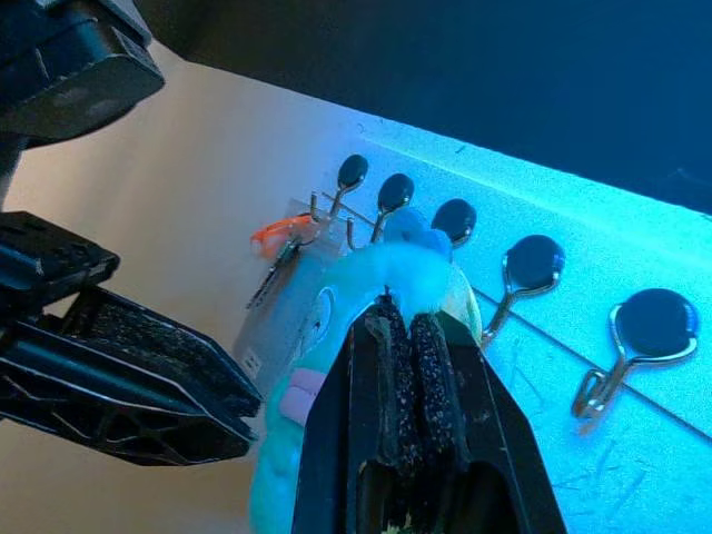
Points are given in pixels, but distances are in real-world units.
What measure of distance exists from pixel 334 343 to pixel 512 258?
91 mm

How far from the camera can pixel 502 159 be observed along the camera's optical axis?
0.196 meters

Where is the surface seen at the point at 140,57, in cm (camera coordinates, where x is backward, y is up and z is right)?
(-10.3, 4.6, -4.9)

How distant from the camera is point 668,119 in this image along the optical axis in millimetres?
154

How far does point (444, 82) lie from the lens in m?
0.244

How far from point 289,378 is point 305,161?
0.747ft

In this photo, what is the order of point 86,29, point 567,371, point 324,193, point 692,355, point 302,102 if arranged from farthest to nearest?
point 302,102, point 324,193, point 567,371, point 692,355, point 86,29

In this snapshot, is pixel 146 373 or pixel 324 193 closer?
pixel 146 373

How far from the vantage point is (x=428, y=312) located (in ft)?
0.332

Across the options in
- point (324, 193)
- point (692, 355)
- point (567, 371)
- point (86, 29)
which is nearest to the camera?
point (86, 29)

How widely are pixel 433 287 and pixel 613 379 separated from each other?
0.069 meters

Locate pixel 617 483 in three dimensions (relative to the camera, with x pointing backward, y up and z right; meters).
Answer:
(-0.123, -0.062, 0.072)

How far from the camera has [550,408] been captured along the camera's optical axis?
0.142 meters

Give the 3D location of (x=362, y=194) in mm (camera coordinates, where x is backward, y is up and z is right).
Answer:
(-257, 37, 3)

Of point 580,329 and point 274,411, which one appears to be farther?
point 580,329

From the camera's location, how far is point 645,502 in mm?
118

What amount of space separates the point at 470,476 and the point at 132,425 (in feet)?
0.278

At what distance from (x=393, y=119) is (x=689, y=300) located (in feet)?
0.597

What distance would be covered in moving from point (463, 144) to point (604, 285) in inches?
3.95

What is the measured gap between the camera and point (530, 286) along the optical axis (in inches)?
6.39

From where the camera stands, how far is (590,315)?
5.69 inches

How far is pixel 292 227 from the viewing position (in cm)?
28.1

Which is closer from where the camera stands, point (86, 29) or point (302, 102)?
point (86, 29)
